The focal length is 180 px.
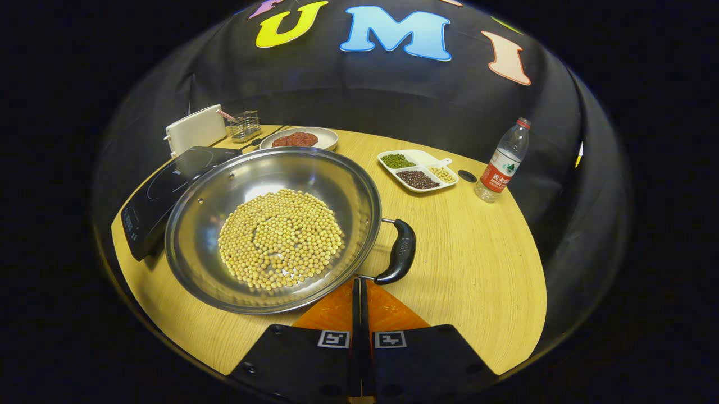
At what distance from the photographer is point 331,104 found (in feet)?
1.783

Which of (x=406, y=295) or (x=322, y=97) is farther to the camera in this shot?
(x=322, y=97)

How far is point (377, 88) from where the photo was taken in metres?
0.470

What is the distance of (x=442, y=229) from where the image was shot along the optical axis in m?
0.272

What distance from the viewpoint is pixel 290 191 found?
0.932 feet

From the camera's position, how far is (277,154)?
0.269 metres

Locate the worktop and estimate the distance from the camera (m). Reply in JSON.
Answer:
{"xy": [477, 264], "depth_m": 0.218}

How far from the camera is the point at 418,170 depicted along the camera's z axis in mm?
390

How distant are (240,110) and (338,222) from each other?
0.805 metres

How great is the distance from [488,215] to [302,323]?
0.378 metres

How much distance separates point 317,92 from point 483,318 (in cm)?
79.7

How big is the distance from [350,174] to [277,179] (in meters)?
0.136

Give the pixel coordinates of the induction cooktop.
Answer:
[168,185]

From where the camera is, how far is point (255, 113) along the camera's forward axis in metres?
0.460

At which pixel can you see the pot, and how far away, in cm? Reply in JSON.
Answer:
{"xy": [269, 230], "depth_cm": 22.8}

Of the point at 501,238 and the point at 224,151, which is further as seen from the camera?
the point at 224,151

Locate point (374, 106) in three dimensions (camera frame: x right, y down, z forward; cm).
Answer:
(4.8, -38.2, 51.9)

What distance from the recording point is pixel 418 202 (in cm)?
32.1

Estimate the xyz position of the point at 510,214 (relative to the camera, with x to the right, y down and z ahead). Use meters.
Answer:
(0.351, 0.021, 0.313)
